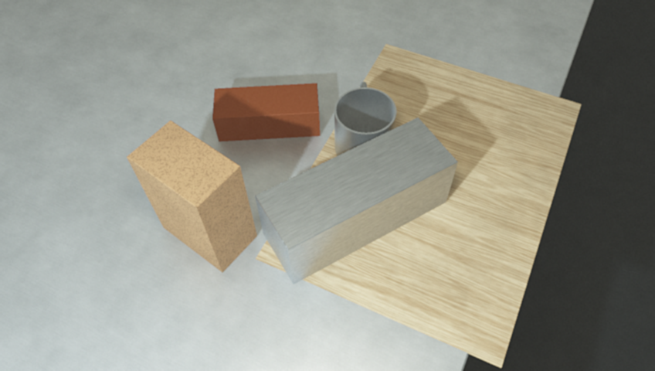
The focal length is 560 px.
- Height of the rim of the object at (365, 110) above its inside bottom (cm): 7.5
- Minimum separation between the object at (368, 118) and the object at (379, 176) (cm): 1.4
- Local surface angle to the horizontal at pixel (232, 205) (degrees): 90
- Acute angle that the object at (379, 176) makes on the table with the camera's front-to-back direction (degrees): 61
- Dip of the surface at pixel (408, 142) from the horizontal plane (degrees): 0
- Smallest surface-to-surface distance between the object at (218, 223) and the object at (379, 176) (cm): 0.8
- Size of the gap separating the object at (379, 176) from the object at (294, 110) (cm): 10.4
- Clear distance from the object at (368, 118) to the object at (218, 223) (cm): 16.3
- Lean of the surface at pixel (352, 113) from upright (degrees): 0
